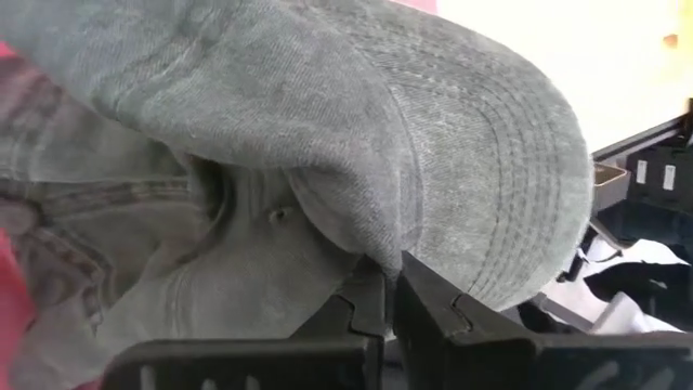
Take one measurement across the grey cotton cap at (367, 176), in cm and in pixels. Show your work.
Physical size ≈ 25.9 cm
Edge pixels: (41, 193), (591, 166)
Apparent size = √((591 − 41)² + (193 − 166)²) = 551 px
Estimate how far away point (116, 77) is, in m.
0.10
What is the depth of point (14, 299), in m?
0.19
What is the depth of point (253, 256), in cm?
13.3
